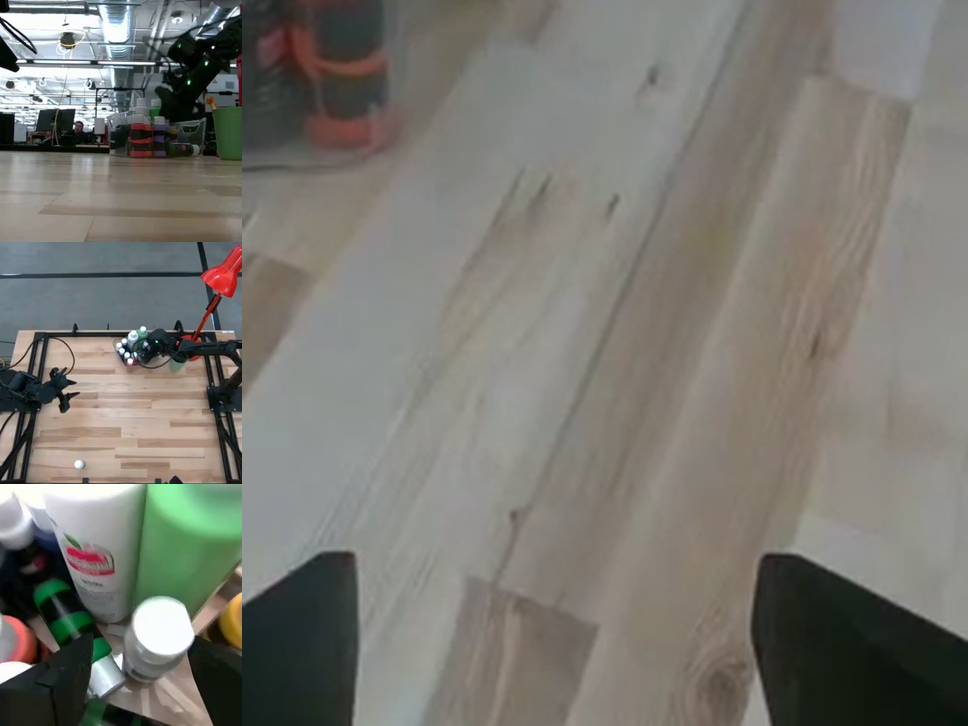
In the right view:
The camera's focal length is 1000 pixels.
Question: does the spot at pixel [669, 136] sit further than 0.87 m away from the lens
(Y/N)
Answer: N

